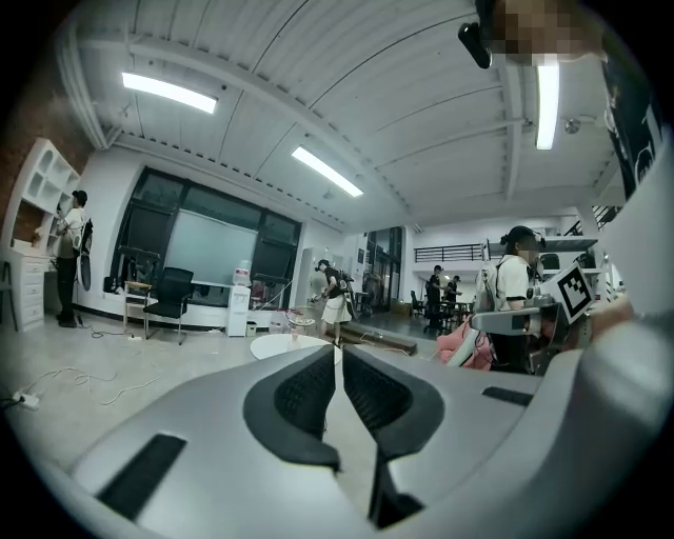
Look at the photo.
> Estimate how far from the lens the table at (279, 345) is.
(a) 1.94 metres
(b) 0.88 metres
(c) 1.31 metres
(b) 0.88 metres
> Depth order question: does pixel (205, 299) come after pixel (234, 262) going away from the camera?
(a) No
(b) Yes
(a) No
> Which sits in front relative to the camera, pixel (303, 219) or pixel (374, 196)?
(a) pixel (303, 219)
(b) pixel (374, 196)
(b) pixel (374, 196)
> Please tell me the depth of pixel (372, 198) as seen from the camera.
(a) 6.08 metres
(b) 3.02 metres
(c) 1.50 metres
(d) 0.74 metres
(b) 3.02 metres
